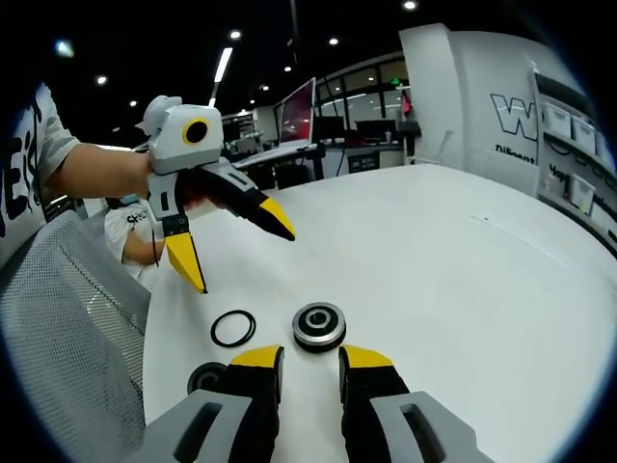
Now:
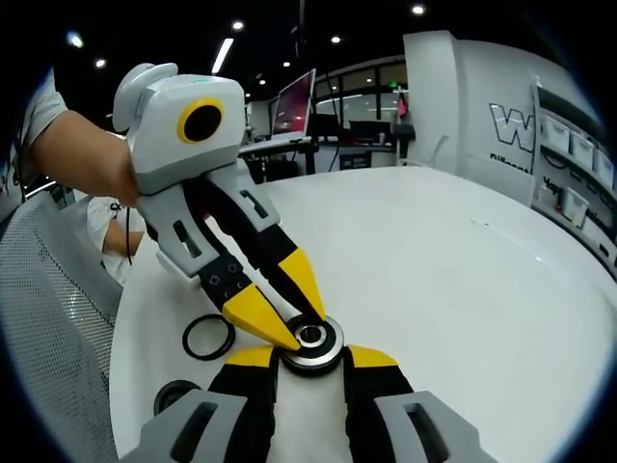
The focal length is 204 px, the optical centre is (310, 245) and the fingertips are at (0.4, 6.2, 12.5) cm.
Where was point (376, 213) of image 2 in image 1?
[379, 214]
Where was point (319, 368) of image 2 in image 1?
[325, 344]
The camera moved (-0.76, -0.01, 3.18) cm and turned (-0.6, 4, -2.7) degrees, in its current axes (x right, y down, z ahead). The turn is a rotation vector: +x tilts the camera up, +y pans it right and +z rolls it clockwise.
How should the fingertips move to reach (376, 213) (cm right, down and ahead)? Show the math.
Same point in image 1: (379, 214)
Lens distortion: too large to triangulate
Depth by eye ≈ 33.1 cm
Right of the camera ≈ 11.2 cm
Down from the camera ≈ -5.5 cm
Offset = (right, down, depth) - fingertips = (11.2, -5.5, 33.1) - (0.4, 6.2, 12.5) = (10.8, -11.7, 20.6) cm
Between the fingers? no
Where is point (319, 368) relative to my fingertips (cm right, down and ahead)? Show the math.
Same point in image 1: (325, 344)
Lens distortion: too large to triangulate
Depth by eye ≈ 10.6 cm
Right of the camera ≈ 0.5 cm
Down from the camera ≈ 7.3 cm
Offset = (right, down, depth) - fingertips = (0.5, 7.3, 10.6) - (0.4, 6.2, 12.5) = (0.1, 1.1, -1.9) cm
Between the fingers? maybe
